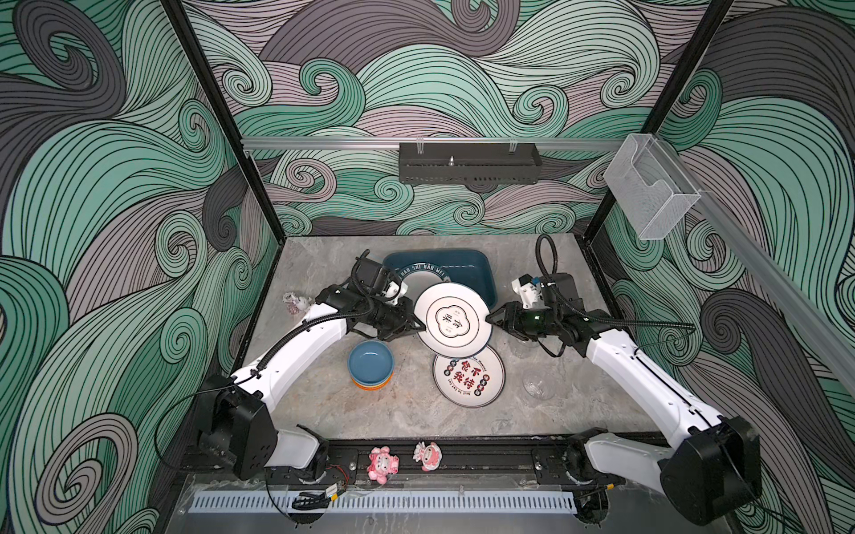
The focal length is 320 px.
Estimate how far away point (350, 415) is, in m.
0.827
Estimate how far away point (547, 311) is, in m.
0.680
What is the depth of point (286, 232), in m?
1.274
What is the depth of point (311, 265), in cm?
116.1
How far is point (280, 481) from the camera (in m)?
0.725
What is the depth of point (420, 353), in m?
0.939
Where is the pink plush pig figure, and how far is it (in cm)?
(382, 464), 72.0 cm
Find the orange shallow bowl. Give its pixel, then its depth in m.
(369, 388), 0.815 m
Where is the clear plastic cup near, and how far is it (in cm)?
(536, 386), 87.3 cm
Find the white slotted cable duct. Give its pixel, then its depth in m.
(445, 502), 0.707 m
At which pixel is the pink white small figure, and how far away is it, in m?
(430, 456), 0.734 m
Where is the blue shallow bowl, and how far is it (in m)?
(370, 363), 0.832 m
